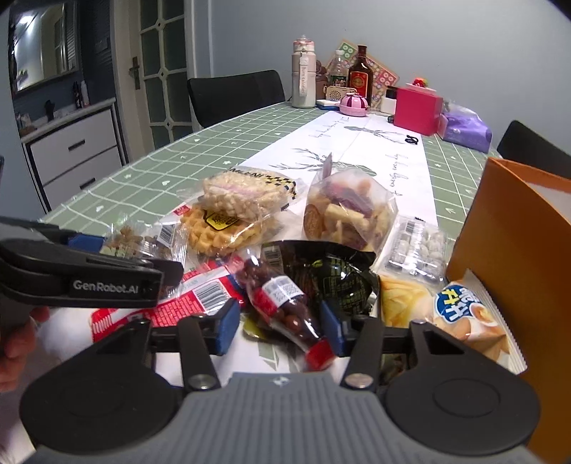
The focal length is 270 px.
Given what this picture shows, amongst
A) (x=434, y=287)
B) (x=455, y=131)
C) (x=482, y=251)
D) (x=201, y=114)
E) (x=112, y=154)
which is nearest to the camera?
(x=482, y=251)

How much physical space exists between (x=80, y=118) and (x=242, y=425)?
197.7 centimetres

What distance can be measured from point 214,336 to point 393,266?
0.544ft

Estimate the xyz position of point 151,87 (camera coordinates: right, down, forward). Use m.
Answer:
(-0.870, -1.021, 1.418)

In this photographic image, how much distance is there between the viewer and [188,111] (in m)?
1.417

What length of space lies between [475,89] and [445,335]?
106.6cm

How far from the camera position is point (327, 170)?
238 millimetres

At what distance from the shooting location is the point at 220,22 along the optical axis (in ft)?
3.005

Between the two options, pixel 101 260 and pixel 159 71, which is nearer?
pixel 101 260

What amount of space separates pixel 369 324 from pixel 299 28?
45.41 inches

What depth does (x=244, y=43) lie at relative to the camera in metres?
0.951

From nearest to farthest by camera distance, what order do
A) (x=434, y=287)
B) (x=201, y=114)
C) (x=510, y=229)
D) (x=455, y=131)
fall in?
(x=510, y=229), (x=434, y=287), (x=455, y=131), (x=201, y=114)

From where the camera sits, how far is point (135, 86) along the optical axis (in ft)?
4.751

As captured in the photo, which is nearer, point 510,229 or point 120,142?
point 510,229

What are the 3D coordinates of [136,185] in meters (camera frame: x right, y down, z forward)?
(-0.222, -0.085, 0.359)

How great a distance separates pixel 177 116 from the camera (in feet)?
4.834

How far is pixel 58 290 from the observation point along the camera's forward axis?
79 mm

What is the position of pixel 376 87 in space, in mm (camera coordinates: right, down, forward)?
(360, -584, 856)

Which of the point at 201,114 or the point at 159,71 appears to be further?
the point at 159,71

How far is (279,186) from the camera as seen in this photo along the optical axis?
0.229 meters

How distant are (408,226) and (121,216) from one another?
0.324 meters

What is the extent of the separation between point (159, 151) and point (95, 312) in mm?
397

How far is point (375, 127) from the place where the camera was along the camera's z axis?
62.3cm
